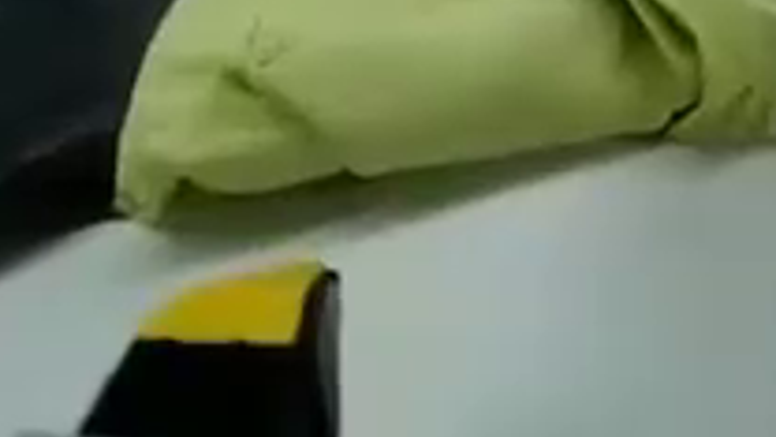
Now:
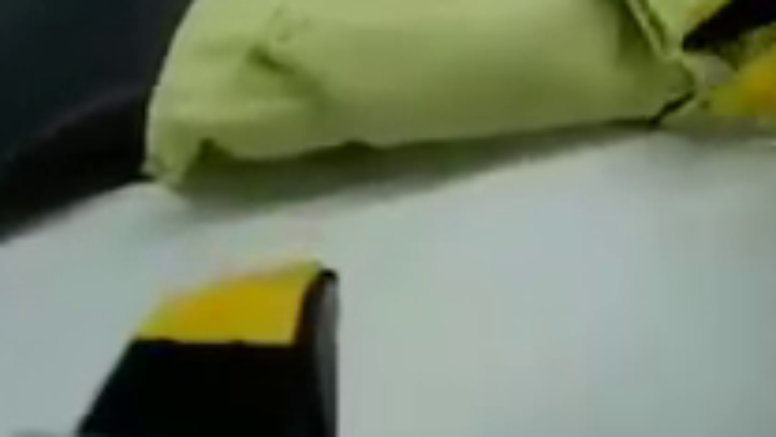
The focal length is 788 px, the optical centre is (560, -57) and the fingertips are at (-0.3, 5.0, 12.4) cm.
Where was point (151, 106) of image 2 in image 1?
[122, 137]
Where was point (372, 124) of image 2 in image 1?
[360, 151]
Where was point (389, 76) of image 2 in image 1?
[377, 96]
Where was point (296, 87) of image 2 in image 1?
[278, 113]
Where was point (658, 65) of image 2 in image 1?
[666, 71]
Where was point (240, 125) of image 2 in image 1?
[218, 158]
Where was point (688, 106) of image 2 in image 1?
[694, 115]
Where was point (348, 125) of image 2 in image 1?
[335, 153]
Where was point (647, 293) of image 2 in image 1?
[657, 317]
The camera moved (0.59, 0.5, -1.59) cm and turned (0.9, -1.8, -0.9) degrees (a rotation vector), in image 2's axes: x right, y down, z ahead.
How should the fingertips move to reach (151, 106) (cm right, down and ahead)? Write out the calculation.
In image 1: (122, 137)
Lens distortion: too large to triangulate
Estimated depth ≈ 21.0 cm
Right of the camera ≈ -12.3 cm
Down from the camera ≈ 4.9 cm
From the fingertips = (right, down, depth) - fingertips = (-12.3, 4.9, 21.0) - (-0.3, 5.0, 12.4) = (-12.0, -0.1, 8.6) cm
Between the fingers? no
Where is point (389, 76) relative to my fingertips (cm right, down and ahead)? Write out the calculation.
In image 1: (377, 96)
Lens distortion: small
Corrected for the turn = (377, 96) rotated by (-0.9, 1.8, 0.9) degrees = (400, 105)
Shift in y = 105 - 76 = 29 px
Pixels from centre = 105 - (-57) = 162 px
Depth = (focal length * move down - pixels from centre * move ahead) / shift = (788 * 0.5 - 162 * (-1.59)) / 29 = (394 - (-257.58)) / 29 = 651.58 / 29 = 22.5 cm
Right of the camera ≈ -5.0 cm
Down from the camera ≈ 3.9 cm
From the fingertips = (right, down, depth) - fingertips = (-5.0, 3.9, 22.5) - (-0.3, 5.0, 12.4) = (-4.7, -1.1, 10.1) cm
Between the fingers? no
